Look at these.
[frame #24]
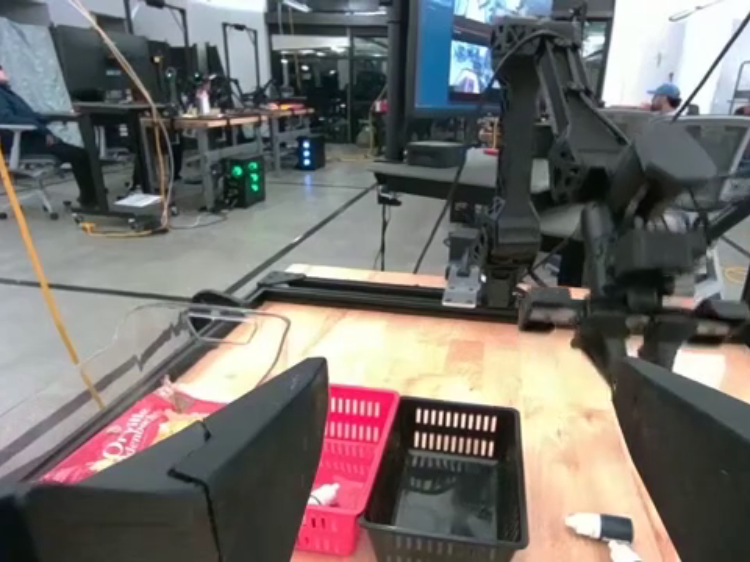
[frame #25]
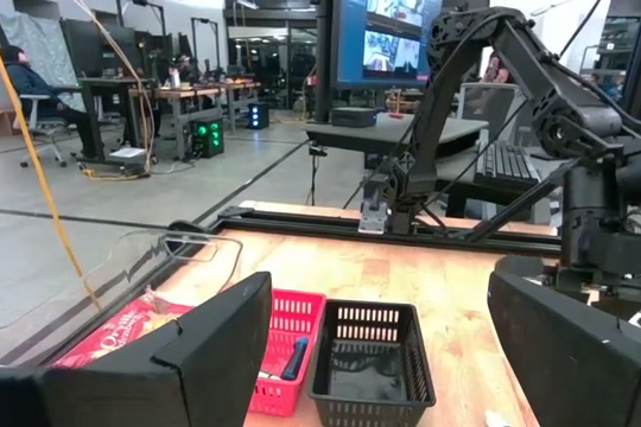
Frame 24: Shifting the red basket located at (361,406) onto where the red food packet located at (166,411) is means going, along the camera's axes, 17.7 cm to the left, 0.2 cm down and 1.3 cm back.
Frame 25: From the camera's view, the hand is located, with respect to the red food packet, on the right.
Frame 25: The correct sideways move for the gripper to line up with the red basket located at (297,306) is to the left.
